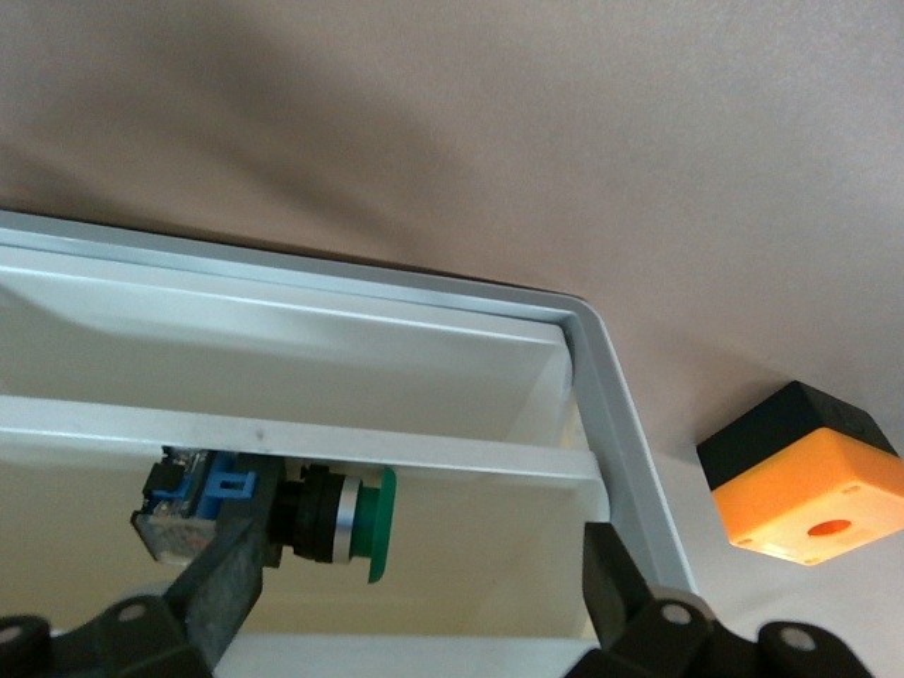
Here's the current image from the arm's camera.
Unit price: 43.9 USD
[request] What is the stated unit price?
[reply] The stated unit price is 43.9 USD.
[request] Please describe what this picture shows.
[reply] The picture shows a green push button with a blue and black body at a divided white container, with an orange and black box to the right and black gripper fingers at the bottom edge.
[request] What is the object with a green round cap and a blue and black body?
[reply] A push-button switch
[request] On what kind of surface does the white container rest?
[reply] A plain greyish-brown surface
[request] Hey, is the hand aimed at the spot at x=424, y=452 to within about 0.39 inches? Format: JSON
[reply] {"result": false}
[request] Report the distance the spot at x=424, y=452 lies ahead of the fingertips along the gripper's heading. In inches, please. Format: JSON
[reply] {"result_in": 1.0}
